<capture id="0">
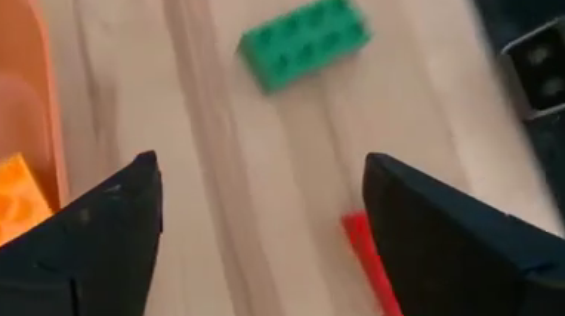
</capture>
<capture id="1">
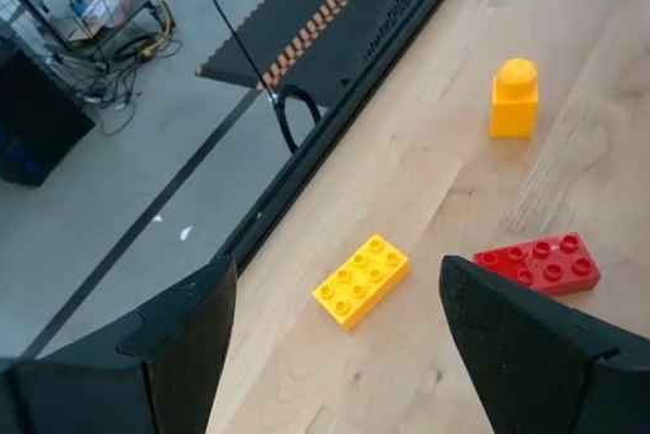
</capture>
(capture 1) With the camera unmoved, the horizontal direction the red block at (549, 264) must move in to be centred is left.
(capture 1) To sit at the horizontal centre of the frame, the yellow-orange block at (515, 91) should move left.
